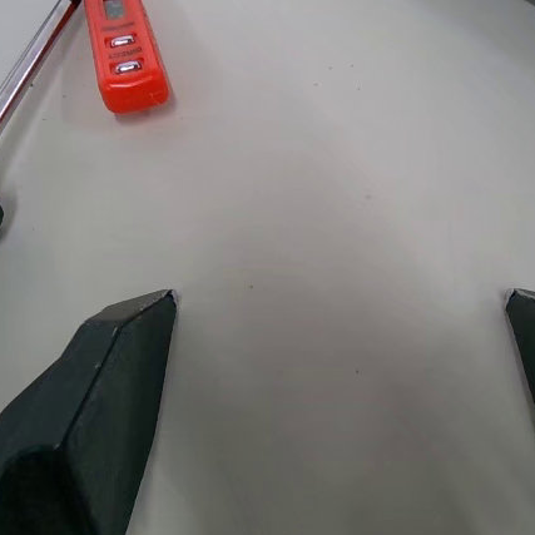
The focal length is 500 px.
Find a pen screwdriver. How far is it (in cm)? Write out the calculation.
Position in the image: (124, 49)
Edges: (92, 53), (152, 33)
Size in pixels = √((152 − 92)² + (53 − 33)²) = 63 px
Real size ≈ 1.8 cm
Depth = focal length × real size ÷ size in pixels = 500 × 1.8 ÷ 63 = 14.3 cm
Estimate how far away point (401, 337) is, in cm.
10.0
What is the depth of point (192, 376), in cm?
9.7
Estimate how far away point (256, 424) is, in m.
0.09
